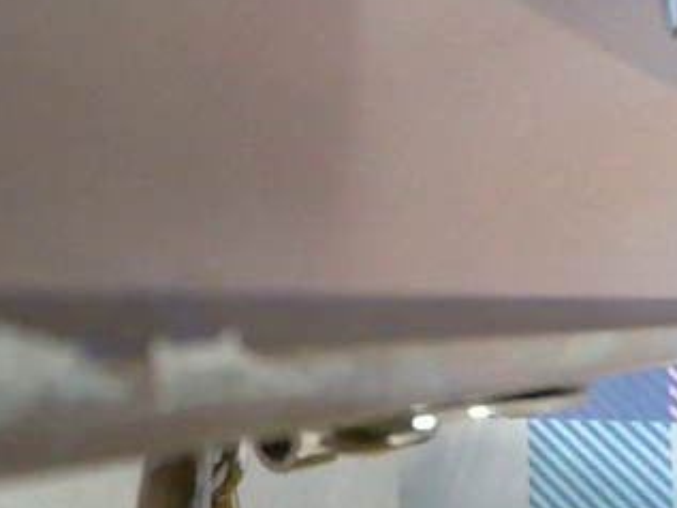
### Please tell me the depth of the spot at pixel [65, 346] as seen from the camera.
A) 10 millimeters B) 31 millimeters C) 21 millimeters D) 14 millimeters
B

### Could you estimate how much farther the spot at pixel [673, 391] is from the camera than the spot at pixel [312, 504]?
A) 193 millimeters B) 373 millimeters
A

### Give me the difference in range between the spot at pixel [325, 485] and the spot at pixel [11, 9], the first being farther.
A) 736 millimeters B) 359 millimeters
B

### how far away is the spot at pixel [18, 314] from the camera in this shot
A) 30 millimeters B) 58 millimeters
A

